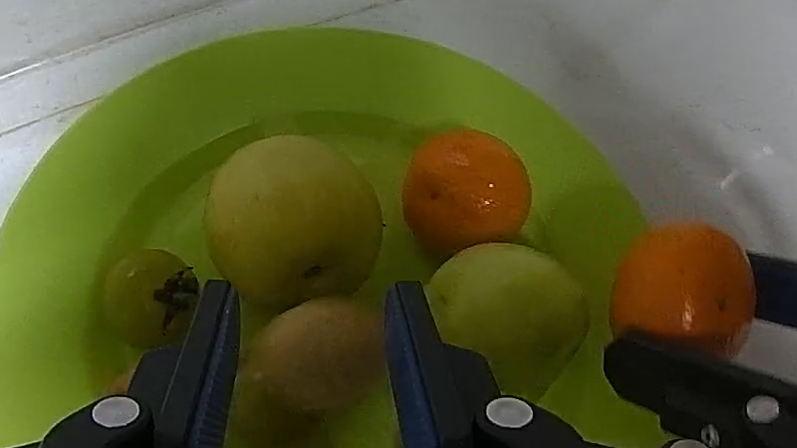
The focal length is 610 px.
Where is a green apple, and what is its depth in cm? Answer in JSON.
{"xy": [294, 220], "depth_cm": 15.5}
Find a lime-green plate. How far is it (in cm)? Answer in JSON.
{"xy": [128, 174], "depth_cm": 19.5}
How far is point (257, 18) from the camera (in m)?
0.261
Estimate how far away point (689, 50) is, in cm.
27.6
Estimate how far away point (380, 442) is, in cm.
16.2
